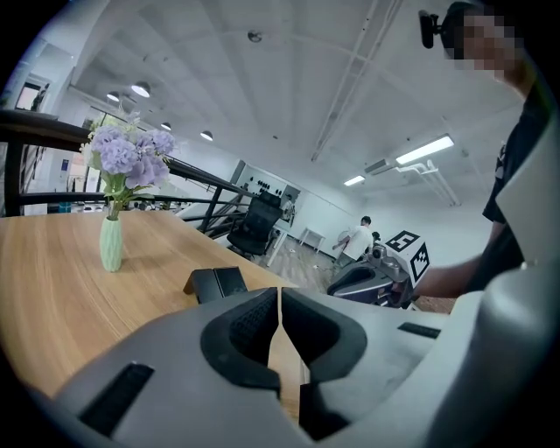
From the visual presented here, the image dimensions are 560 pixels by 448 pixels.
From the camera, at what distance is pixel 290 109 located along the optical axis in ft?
9.079

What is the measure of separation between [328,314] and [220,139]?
6286 millimetres

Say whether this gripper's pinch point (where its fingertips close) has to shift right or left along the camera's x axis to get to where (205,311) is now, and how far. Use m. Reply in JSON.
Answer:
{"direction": "left", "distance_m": 0.048}

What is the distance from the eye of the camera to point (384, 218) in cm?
351.4

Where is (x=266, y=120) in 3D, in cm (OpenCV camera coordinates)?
(-41.2, -334.6, 356.5)

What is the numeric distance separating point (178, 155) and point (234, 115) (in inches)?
131.81

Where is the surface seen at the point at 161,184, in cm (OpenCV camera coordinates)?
(-20.4, -7.1, 17.9)

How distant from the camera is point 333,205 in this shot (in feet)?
16.766

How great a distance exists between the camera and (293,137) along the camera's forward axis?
4012mm

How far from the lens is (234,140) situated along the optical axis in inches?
184.44

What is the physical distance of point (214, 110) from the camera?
3.782 metres

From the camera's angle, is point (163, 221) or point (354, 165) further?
point (354, 165)

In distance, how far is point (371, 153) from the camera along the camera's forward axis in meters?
2.829

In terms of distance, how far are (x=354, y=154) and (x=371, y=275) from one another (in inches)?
167.92

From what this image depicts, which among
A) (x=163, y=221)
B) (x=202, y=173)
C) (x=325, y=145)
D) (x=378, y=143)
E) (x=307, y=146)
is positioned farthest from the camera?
(x=307, y=146)

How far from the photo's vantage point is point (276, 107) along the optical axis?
9.336 feet

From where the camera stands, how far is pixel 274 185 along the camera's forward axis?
5.472 m

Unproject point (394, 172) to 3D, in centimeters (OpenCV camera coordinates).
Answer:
(255.0, -116.1, 228.1)

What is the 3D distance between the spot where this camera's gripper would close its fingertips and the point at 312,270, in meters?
3.265

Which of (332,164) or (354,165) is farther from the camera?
(332,164)

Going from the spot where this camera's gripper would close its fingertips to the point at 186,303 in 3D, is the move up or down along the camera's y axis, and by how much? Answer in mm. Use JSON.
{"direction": "down", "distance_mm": 126}

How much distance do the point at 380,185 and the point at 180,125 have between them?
26.476ft

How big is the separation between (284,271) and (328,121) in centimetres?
346.9

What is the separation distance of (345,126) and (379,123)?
0.766 meters

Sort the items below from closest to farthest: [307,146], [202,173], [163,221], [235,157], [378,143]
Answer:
[163,221] → [202,173] → [378,143] → [307,146] → [235,157]

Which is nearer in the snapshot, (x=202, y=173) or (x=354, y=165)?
(x=202, y=173)

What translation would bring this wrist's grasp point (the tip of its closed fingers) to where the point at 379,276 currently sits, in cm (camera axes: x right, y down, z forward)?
(16.2, 3.6, 7.6)
